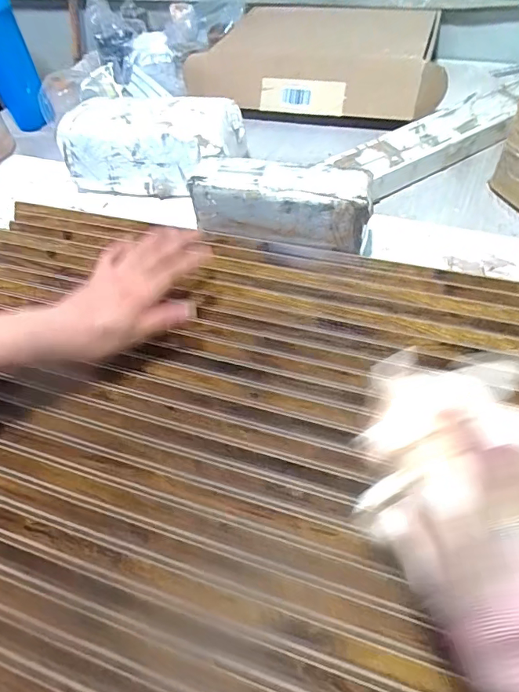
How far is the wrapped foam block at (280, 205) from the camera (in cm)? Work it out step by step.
Endpoints: (188, 189), (372, 210)
True size ~ 21.2 cm
Size in the image = sqrt((372 - 188)**2 + (210 - 189)**2) = 185 px
Focal length ~ 450 px
Depth = focal length * true size / size in the image = 450 * 21.2 / 185 = 51.6 cm
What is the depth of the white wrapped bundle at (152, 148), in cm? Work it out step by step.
Endpoints: (58, 147), (247, 147)
True size ~ 27.5 cm
Size in the image = 247 - 58 = 189 px
Depth = focal length * true size / size in the image = 450 * 27.5 / 189 = 65.5 cm
